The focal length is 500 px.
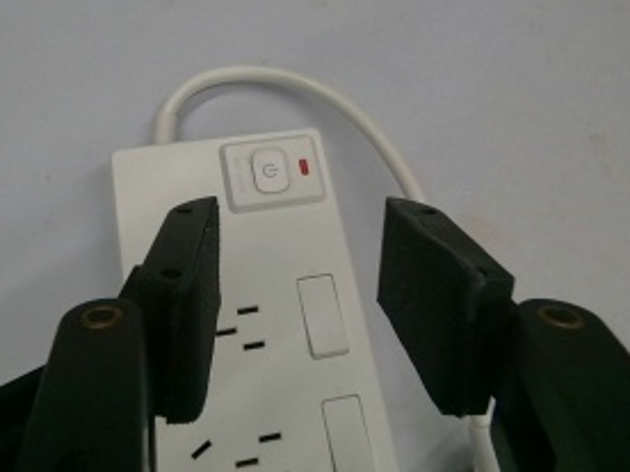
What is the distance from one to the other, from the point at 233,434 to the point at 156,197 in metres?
0.090

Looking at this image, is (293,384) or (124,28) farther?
(124,28)

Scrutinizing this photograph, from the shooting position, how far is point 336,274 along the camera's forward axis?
188 mm

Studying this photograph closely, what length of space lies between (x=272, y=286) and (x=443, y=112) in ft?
0.424

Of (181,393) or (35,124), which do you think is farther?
(35,124)

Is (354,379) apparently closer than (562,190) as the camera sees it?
Yes

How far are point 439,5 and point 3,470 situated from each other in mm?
279

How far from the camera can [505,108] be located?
25.5 centimetres

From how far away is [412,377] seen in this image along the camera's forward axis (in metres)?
0.207

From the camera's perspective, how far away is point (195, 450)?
161mm

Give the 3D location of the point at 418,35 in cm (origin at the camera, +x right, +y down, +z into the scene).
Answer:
(5.3, -10.3, 26.0)

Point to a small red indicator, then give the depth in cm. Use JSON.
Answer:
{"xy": [307, 167], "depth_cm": 19.7}

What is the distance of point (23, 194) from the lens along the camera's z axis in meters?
0.196

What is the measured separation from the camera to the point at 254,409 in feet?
0.553

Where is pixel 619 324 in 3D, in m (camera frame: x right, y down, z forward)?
(0.134, 0.040, 0.233)

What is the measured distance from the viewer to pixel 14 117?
0.673 feet

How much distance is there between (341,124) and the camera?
0.236 metres

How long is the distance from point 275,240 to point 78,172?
93 mm

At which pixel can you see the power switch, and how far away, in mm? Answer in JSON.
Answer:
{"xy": [270, 174], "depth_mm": 192}
